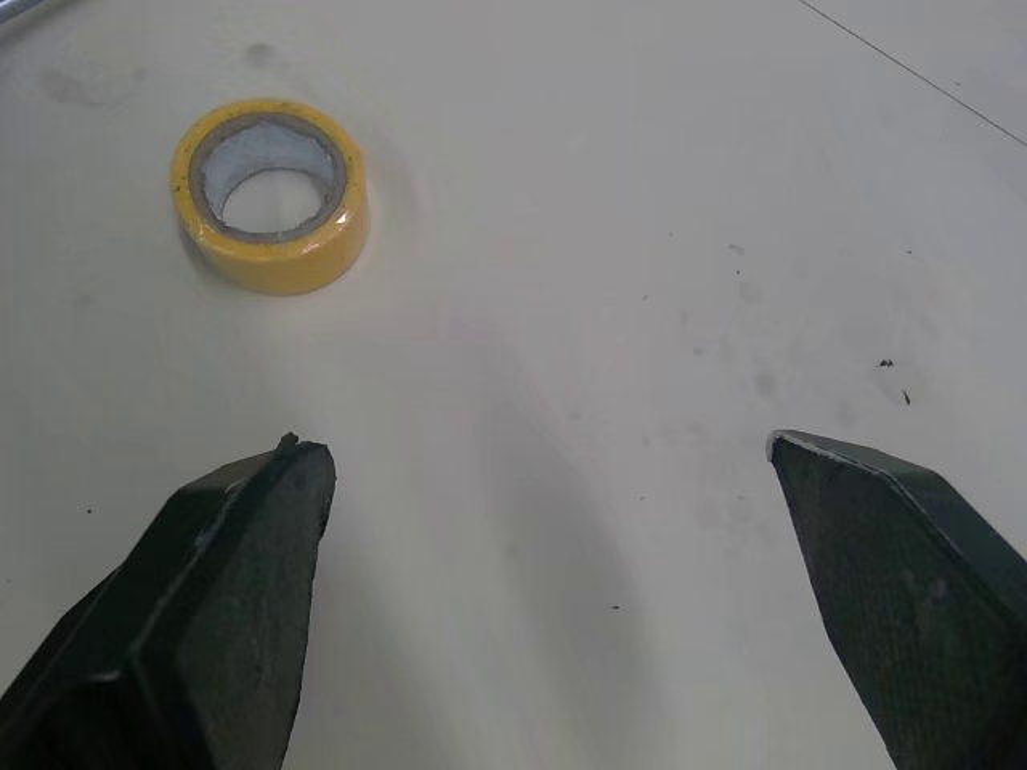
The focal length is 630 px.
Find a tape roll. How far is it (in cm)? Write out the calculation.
Pixel: (251, 137)
Edge pixels: (260, 100), (279, 294)
Apparent span = √((279 - 260)² + (294 - 100)²) = 195 px
Actual span ≈ 4.6 cm
Depth = focal length · actual span / apparent span = 630 · 4.6 / 195 = 14.9 cm
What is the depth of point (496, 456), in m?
0.139
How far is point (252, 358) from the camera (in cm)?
13.7
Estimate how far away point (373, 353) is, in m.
0.142
